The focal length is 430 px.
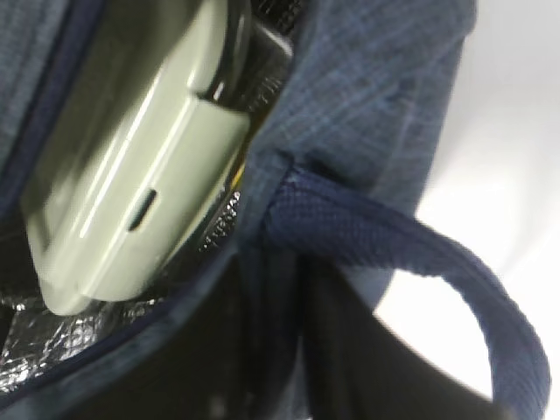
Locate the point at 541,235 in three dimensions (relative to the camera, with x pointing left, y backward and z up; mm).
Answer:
(-137, -228, -22)

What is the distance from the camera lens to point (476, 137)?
23.1 cm

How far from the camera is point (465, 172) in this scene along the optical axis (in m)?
0.235

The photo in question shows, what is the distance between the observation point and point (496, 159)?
0.230 metres

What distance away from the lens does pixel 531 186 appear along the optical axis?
0.744ft

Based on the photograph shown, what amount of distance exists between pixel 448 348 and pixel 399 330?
0.029 m

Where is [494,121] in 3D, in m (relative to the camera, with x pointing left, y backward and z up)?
(-0.112, -0.228, 0.038)

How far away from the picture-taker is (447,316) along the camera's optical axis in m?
0.251

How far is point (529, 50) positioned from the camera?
218 mm

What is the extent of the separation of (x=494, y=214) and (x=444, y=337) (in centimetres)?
7.7

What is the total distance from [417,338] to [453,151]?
11.2 centimetres

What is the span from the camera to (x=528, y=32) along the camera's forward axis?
217 millimetres

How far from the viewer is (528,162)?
226mm

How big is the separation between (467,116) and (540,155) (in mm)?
41

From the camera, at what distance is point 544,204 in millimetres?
226

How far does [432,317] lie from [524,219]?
75 millimetres

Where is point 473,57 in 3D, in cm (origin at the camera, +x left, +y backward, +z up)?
(-10.0, -22.7, 7.2)
